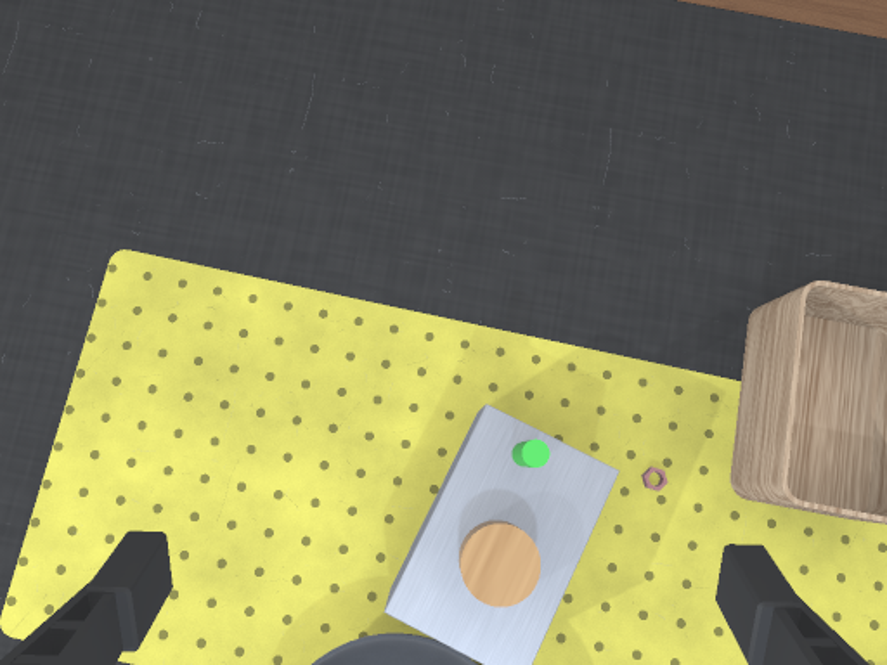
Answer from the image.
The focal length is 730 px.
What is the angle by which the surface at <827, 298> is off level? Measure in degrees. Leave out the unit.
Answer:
90
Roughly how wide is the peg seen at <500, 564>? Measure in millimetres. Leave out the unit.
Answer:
39
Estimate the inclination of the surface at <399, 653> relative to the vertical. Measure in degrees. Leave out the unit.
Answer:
48
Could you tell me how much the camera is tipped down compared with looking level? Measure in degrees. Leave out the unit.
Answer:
80
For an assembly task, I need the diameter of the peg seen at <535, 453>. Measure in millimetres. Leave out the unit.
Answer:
13
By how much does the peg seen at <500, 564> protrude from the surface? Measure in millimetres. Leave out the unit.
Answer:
21
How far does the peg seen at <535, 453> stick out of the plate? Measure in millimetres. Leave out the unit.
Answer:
42
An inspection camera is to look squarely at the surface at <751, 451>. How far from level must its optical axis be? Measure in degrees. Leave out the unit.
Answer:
0
